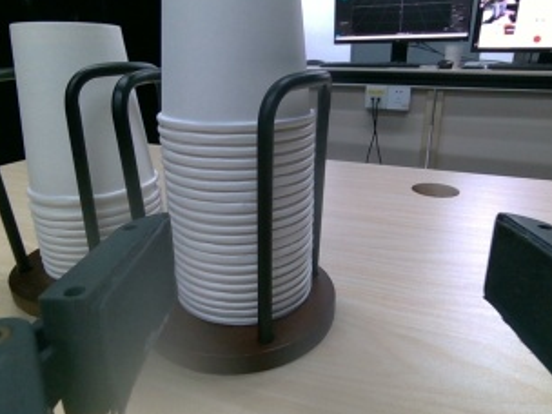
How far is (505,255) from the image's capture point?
8.4cm

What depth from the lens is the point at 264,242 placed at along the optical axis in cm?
16.4

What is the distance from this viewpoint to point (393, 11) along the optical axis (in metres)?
1.775

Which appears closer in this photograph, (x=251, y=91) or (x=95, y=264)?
(x=95, y=264)

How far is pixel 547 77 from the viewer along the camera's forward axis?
3.926ft

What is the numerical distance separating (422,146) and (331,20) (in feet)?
3.058

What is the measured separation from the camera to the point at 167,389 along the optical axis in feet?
0.569

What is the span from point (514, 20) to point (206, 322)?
6.138 feet

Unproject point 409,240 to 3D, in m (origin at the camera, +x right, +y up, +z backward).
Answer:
(0.104, -0.026, -0.303)

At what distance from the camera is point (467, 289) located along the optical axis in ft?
0.780

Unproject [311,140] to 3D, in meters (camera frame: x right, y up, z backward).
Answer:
(0.017, 0.031, -0.187)

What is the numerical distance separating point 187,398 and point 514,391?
0.459 ft

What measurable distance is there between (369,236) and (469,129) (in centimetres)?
137.6

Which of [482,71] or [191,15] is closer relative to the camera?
[191,15]

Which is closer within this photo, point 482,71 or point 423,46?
point 482,71

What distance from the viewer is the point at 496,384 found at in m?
0.168

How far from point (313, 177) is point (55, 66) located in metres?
0.138

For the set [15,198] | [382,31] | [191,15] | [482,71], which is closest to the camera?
[191,15]

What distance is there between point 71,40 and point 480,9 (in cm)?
185.1

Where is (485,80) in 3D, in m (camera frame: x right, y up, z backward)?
(0.723, 0.435, -1.320)

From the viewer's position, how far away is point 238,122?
6.34 inches

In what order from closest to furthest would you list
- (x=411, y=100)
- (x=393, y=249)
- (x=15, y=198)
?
(x=393, y=249)
(x=15, y=198)
(x=411, y=100)

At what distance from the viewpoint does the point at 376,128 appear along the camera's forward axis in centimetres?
163.3
